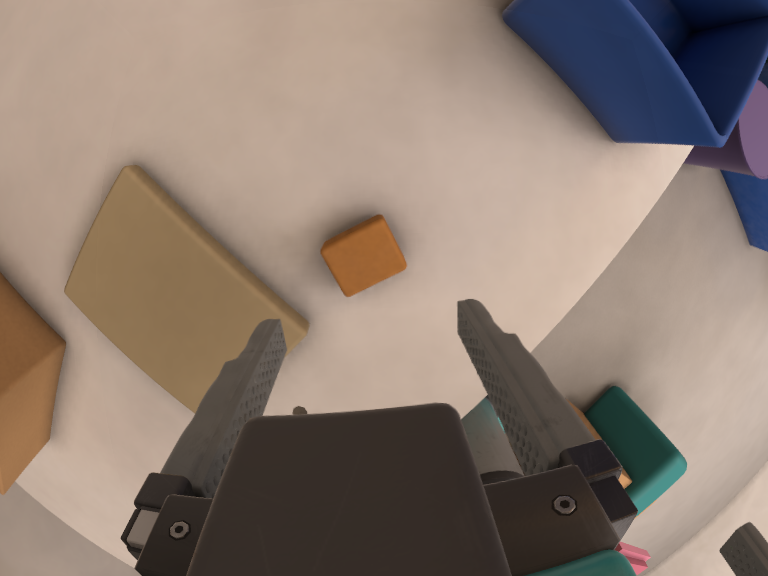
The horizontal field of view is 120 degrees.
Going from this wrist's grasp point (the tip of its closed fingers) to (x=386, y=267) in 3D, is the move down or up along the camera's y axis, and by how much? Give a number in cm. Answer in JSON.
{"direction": "up", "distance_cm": 3.3}

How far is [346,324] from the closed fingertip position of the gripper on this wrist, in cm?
16.0

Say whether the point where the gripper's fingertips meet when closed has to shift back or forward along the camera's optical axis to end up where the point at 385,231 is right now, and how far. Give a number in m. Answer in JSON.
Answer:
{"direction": "forward", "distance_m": 0.101}

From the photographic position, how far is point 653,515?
5.730 ft

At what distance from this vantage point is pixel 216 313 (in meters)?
0.289

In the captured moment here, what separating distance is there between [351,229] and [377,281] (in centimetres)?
4.6

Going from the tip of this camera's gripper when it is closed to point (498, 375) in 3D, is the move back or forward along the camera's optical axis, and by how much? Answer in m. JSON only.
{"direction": "back", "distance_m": 0.058}

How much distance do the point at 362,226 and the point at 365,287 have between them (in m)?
0.047

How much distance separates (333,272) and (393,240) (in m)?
0.052

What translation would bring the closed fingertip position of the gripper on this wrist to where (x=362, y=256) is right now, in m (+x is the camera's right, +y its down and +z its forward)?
(-0.010, -0.041, 0.107)

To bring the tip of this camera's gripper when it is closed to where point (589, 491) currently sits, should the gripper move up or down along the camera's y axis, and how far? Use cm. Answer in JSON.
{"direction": "down", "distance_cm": 1.8}

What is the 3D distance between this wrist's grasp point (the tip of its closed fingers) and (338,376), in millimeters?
192

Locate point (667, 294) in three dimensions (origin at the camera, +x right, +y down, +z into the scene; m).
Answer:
(1.116, 0.026, 1.144)

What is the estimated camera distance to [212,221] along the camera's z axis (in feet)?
0.944

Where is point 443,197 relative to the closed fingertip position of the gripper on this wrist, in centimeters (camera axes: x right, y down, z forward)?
(5.5, -9.2, 12.4)

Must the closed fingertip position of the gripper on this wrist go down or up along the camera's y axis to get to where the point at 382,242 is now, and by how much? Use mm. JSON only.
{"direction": "up", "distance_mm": 51}

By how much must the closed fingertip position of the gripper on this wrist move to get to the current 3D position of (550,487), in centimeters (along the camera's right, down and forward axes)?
(3.6, 1.7, -11.4)

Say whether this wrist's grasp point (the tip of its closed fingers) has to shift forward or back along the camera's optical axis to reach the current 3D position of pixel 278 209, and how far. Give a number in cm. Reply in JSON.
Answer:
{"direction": "forward", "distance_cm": 12.0}

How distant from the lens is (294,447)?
1.65 inches

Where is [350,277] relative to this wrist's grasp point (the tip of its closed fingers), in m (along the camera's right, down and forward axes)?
(-0.019, -0.026, 0.112)
